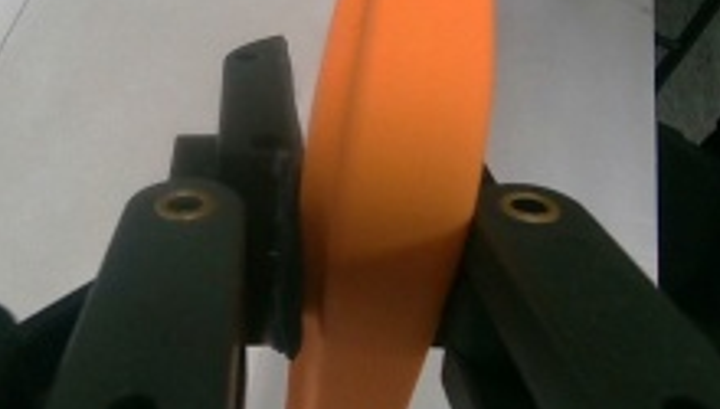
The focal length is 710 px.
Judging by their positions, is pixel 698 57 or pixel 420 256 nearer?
pixel 420 256

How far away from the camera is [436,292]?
0.267 ft

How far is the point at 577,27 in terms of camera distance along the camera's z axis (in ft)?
0.85

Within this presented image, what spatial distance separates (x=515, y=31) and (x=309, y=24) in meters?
0.07

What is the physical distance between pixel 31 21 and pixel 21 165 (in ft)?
0.15

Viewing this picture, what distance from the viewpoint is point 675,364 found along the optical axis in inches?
2.28

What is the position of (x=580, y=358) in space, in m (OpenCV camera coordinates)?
(0.017, 0.012, 0.058)

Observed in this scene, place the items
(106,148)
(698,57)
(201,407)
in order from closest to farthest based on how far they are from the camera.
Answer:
(201,407)
(106,148)
(698,57)

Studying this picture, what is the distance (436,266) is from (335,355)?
0.02m

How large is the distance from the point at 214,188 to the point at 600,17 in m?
0.22

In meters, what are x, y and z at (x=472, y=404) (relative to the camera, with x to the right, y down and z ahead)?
(0.012, 0.021, 0.079)

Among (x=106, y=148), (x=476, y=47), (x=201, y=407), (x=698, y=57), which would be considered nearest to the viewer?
(x=201, y=407)

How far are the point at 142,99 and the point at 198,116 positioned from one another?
1.6 centimetres

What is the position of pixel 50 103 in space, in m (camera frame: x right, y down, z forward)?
(-0.085, -0.028, 0.184)

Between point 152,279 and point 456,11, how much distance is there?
0.135 ft

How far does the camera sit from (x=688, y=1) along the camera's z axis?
1.31m

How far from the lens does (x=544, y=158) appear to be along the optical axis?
23.3cm

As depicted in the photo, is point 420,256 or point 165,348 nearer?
point 165,348

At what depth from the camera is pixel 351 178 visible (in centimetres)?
7.3

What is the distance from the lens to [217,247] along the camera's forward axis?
0.07 metres

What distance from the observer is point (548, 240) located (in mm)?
73

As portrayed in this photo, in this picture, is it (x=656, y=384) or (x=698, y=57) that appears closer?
(x=656, y=384)

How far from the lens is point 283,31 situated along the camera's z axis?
0.721ft
